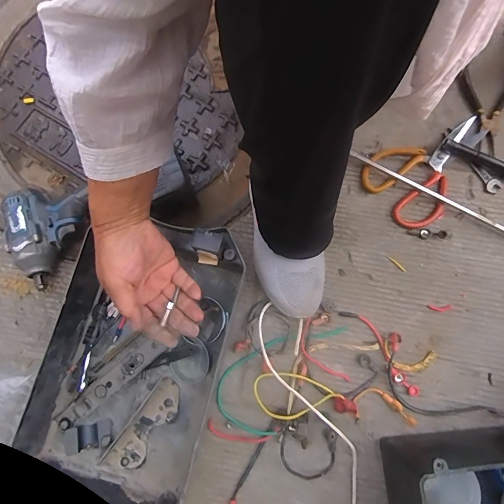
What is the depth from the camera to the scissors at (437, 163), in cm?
56.5
